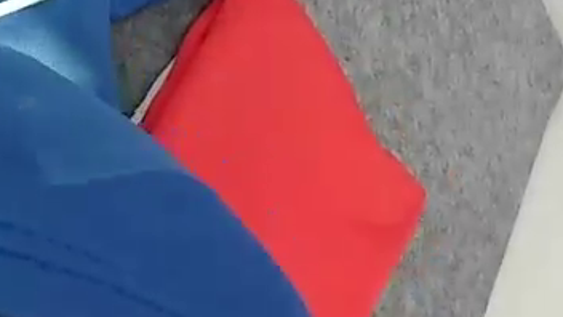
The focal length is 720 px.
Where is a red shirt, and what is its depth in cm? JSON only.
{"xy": [271, 127], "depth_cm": 28.5}
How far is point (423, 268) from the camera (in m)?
0.481
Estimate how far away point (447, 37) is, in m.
0.478
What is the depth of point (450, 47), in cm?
48.3
